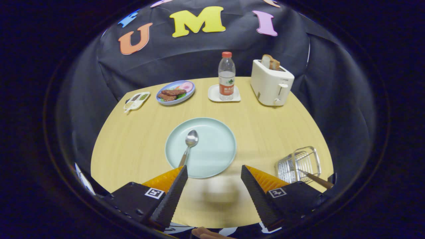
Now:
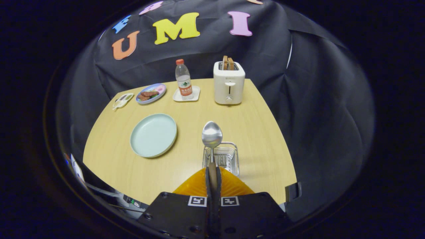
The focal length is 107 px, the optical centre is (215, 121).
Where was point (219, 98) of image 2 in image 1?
[267, 99]
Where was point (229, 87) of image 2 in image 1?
[281, 89]
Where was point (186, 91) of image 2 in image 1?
[229, 89]
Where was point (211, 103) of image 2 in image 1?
[255, 104]
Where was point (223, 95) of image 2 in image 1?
[273, 96]
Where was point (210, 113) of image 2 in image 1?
[259, 115]
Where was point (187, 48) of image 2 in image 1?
[212, 43]
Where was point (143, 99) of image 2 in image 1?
[168, 99]
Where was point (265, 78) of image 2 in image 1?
hidden
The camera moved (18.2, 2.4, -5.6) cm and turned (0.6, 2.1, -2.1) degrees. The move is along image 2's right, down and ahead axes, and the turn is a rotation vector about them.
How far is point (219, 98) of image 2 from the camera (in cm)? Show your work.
In image 1: (267, 99)
Lens distortion: too large to triangulate
Depth ≈ 45.4 cm
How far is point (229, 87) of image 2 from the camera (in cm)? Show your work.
In image 1: (281, 89)
Lens distortion: too large to triangulate
Depth ≈ 39.6 cm
